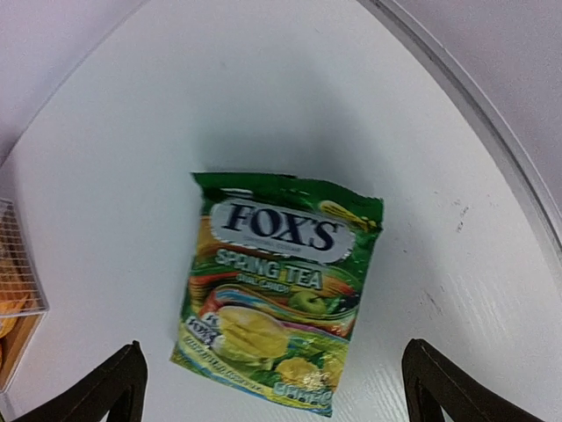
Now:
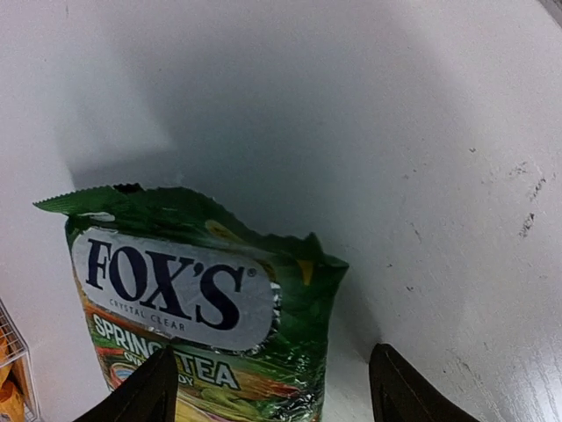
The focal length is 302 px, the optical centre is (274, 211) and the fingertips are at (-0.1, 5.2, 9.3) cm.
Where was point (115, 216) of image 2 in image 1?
[254, 193]
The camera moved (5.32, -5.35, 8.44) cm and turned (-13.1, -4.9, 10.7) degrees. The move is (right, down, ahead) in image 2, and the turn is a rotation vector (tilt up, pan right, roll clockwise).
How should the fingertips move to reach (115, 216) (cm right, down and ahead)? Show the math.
In image 1: (254, 193)
Lens distortion: too large to triangulate
Estimated depth: about 9.7 cm
Right of the camera: about -5.7 cm
Down from the camera: about 0.2 cm
Offset = (right, down, depth) - fingertips = (-5.7, 0.2, 9.7) - (-0.1, 5.2, 9.3) = (-5.6, -5.0, 0.4) cm
Between the fingers? no
